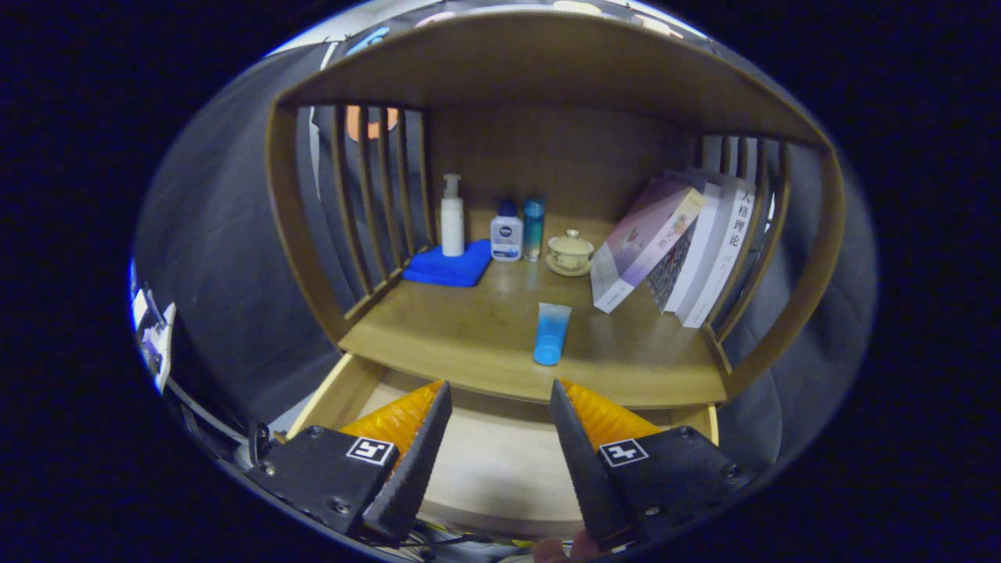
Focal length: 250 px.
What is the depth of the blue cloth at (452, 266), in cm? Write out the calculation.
Actual size ≈ 16.1 cm
Edge pixels: (403, 273), (490, 261)
Size in the image = sqrt((490 - 403)^2 + (273 - 261)^2) = 88 px
Depth = focal length * actual size / size in the image = 250 * 16.1 / 88 = 45.7 cm
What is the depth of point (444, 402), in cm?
12.5
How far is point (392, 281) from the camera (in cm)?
40.4
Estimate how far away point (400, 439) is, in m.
0.076
